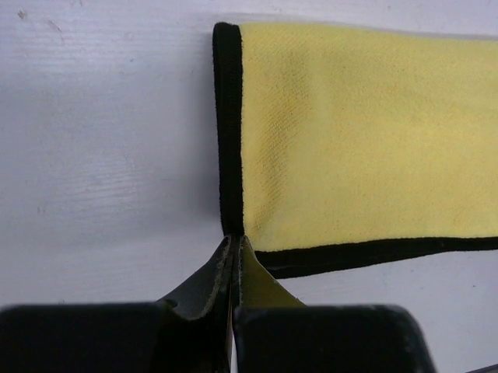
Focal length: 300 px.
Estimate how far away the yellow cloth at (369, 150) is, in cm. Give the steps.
True size ≈ 13.3 cm
Edge pixels: (369, 30), (369, 240)
Size in the image = 240 - 30 = 210 px
Depth = focal length * true size / size in the image = 300 * 13.3 / 210 = 19.0 cm
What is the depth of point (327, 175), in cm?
18.5
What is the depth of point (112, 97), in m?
0.150
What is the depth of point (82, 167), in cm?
15.8
